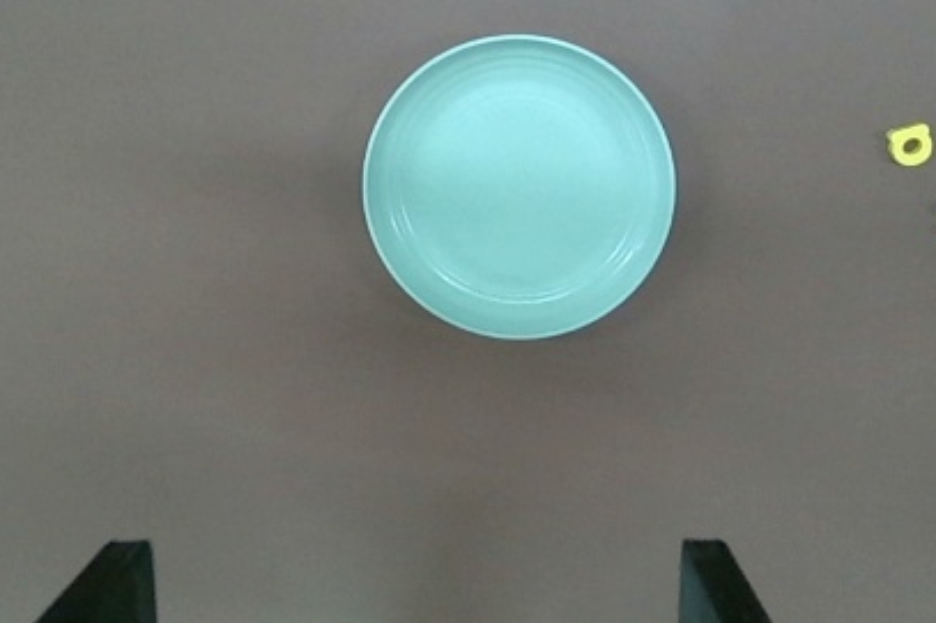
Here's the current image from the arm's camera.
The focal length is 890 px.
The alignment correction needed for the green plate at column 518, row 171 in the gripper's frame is 3.7 centimeters right and 5.8 centimeters up.
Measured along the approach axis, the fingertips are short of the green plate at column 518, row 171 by 42.6 centimeters.
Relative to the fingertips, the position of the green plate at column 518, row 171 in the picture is higher.
